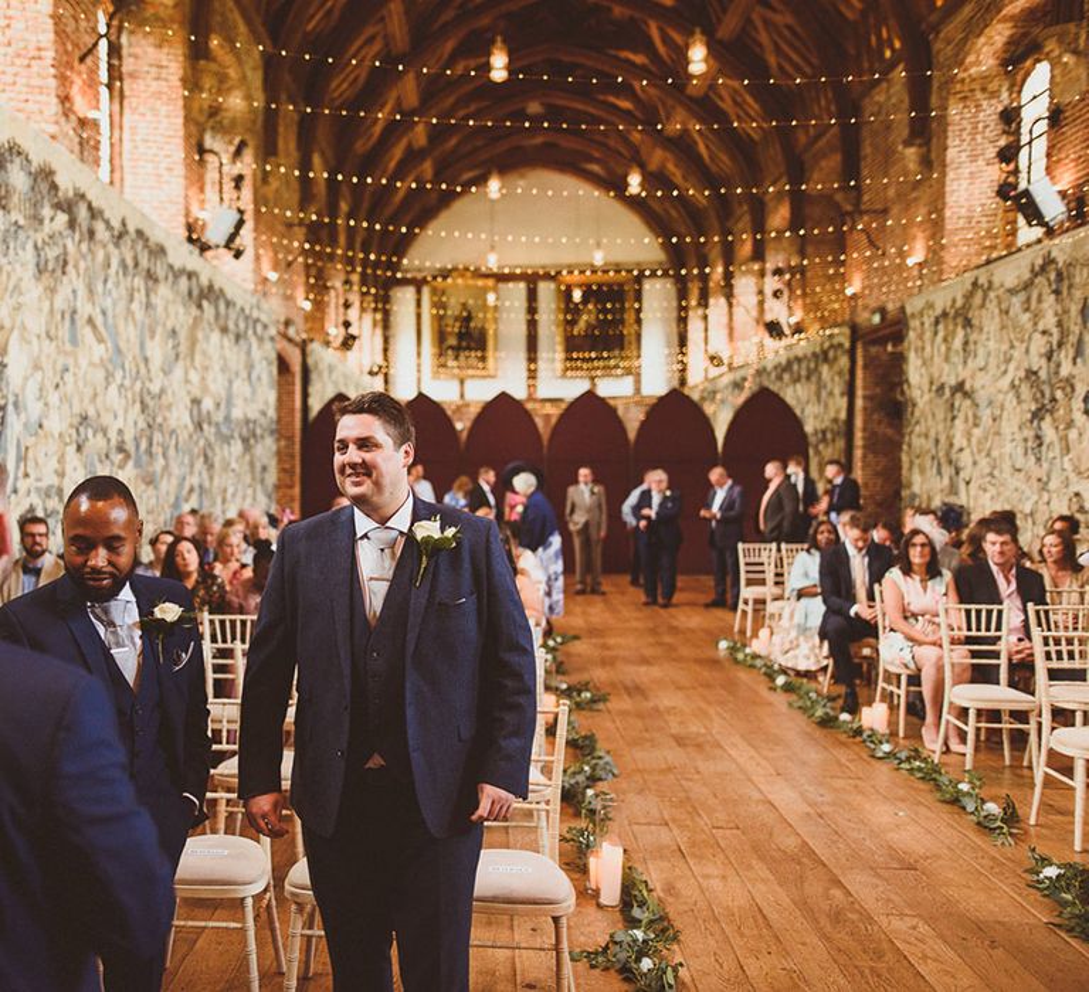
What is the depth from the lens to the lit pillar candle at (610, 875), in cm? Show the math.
Edge pixels: (611, 842), (606, 907)
Physical size across the view ≈ 22.6 cm
Size in the image = √((611 - 606)² + (907 - 842)²) = 65 px
Focal length ≈ 1040 px
Depth = focal length × physical size / size in the image = 1040 × 22.6 / 65 = 361.6 cm
